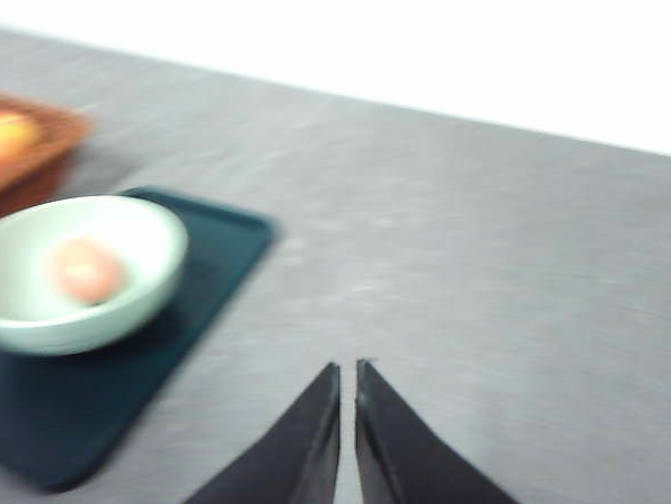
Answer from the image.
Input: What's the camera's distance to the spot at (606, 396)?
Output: 345 mm
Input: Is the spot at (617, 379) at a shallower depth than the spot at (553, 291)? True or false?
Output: true
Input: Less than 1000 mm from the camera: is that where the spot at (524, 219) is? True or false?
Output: true
